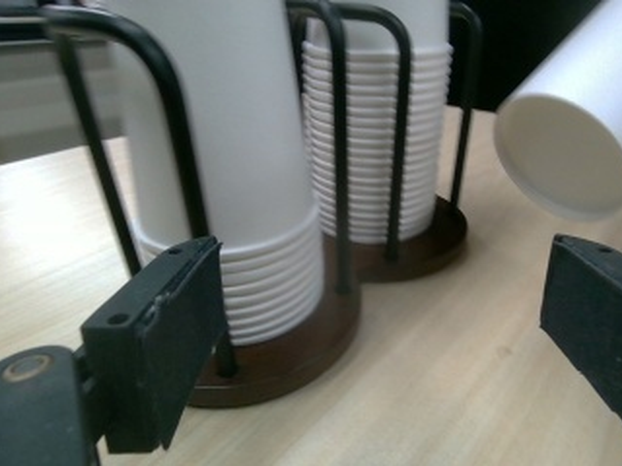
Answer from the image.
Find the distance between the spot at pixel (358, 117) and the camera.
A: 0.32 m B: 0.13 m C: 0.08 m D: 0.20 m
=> D
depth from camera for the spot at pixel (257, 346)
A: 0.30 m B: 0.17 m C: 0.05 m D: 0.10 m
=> B
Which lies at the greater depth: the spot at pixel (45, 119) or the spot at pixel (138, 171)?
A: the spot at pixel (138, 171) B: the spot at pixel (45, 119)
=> B
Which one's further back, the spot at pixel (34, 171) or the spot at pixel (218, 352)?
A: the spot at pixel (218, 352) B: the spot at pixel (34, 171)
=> B
